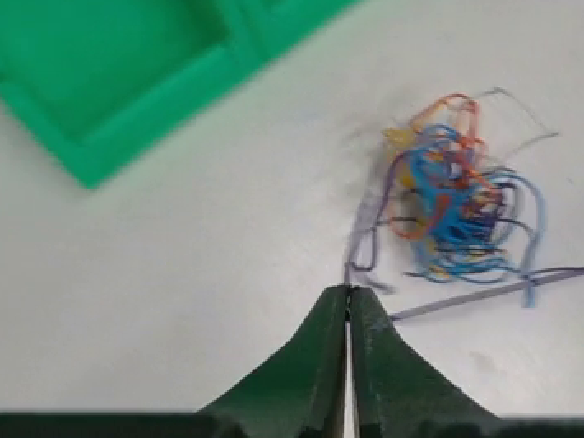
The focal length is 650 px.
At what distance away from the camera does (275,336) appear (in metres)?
0.376

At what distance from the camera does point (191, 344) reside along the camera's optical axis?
374 millimetres

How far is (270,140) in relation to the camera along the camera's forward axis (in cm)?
38.5

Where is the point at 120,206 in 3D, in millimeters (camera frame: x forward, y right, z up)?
(379, -97, 7)

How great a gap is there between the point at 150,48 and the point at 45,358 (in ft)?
0.604

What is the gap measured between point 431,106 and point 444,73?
0.075 ft

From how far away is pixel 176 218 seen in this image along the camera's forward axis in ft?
1.245

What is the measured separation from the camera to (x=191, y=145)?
15.09 inches

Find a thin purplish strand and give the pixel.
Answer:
[361,231]

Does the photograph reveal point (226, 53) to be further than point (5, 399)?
No

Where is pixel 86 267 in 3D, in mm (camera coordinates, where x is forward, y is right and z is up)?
(375, -115, -27)

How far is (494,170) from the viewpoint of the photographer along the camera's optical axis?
0.389 meters

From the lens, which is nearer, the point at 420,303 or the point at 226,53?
the point at 226,53

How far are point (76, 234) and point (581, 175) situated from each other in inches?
12.03

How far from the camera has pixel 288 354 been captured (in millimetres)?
100

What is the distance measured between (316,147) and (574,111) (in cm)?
16.6

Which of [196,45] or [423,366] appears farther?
[196,45]

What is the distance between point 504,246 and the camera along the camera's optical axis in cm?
38.5
